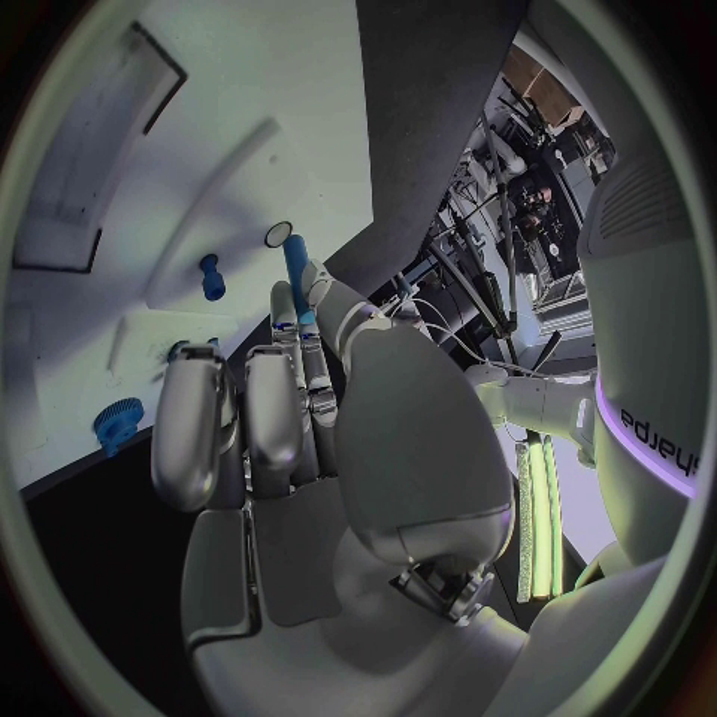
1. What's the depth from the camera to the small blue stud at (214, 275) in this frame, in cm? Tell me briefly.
The small blue stud at (214, 275) sits 9.5cm from the camera.
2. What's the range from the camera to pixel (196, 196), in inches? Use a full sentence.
Relative to the camera, pixel (196, 196) sits at a depth of 2.5in.
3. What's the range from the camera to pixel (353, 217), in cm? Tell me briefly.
The camera is separated from pixel (353, 217) by 18.4cm.
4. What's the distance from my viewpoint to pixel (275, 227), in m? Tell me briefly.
From the lens, pixel (275, 227) is about 0.120m away.
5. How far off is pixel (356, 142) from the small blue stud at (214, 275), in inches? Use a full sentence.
Measured in 3D, the distance from the small blue stud at (214, 275) to pixel (356, 142) is 4.4in.
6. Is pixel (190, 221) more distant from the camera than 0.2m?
no
